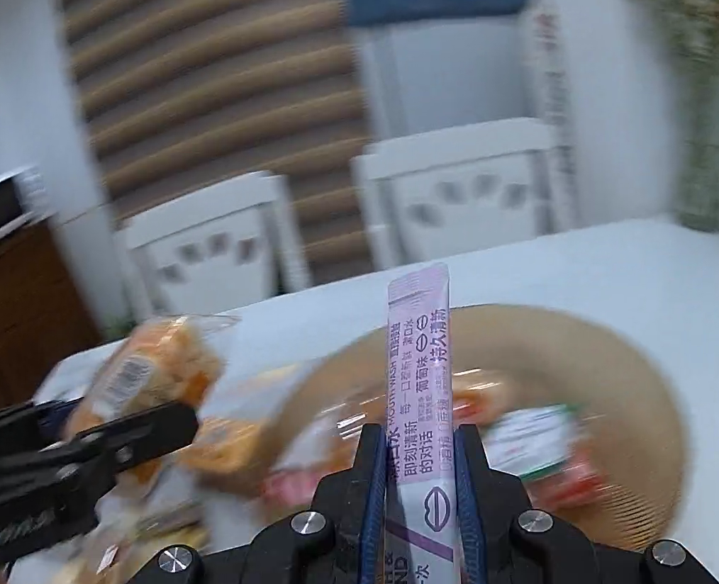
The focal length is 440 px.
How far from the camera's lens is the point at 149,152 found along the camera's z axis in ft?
5.443

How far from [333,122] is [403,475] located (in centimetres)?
171.4

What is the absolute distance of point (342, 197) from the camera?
1790mm

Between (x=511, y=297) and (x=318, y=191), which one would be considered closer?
(x=511, y=297)

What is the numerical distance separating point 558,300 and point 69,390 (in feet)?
2.399

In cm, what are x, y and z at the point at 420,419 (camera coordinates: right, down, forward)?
(1.7, 3.7, 12.1)

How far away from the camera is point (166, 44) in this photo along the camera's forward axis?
1466mm

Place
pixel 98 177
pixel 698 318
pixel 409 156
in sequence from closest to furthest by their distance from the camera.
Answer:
pixel 698 318 → pixel 409 156 → pixel 98 177

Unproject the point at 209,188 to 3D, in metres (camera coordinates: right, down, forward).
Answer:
(-0.287, -0.197, 0.783)

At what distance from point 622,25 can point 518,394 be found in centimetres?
60.1

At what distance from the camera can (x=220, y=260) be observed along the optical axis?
817 millimetres

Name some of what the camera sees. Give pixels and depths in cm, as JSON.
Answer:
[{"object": "purple sachet", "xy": [419, 391], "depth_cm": 12.8}]

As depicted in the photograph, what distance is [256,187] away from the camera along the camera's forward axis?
0.786m

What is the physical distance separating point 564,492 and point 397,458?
5.42 inches

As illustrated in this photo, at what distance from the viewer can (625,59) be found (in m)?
0.518

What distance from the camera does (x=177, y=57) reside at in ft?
4.904

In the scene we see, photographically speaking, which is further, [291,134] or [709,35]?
[291,134]

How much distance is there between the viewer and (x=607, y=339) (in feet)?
0.910
